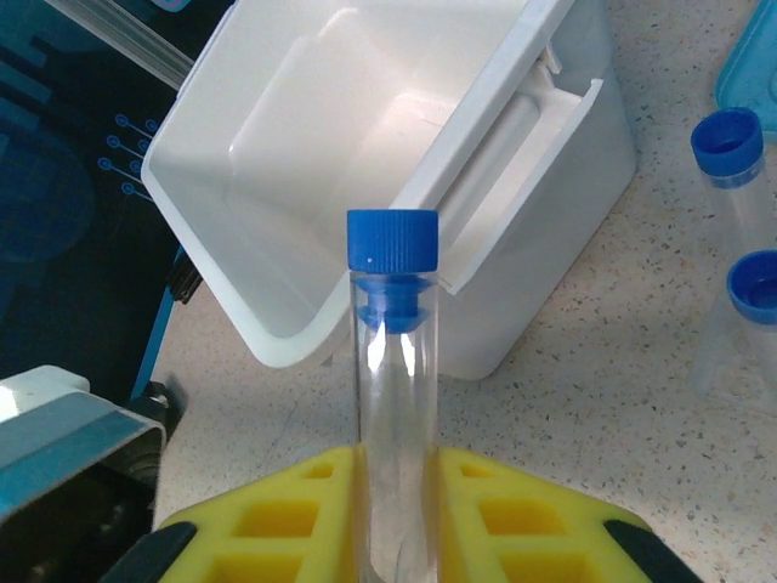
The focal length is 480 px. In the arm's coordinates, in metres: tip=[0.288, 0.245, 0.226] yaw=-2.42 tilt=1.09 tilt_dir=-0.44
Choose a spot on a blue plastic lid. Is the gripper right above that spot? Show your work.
Blue plastic lid: pixel (726, 140)
Where the gripper would land: (397, 473)
Offset right in the image ≈ 0.073 m
Offset up in the image ≈ 0.082 m
Image right, in the arm's axes = (cos(yaw), sin(yaw)) = (cos(-2.42), sin(-2.42)) = (-0.751, -0.661)
Image up, in the arm's axes = (-sin(yaw), cos(yaw)) = (0.661, -0.751)
Move = offset right × image right + offset up × image up = 0.073 × (-0.751, -0.661) + 0.082 × (0.661, -0.751) = (-0.001, -0.110) m
Target = tip + move = (0.288, 0.245) + (-0.001, -0.110) = (0.287, 0.135) m
Length of the move = √((-0.001)² + (-0.110)²) = 0.110 m
Lined up (within 0.02 m)? 0.110 ≥ 0.02, so no
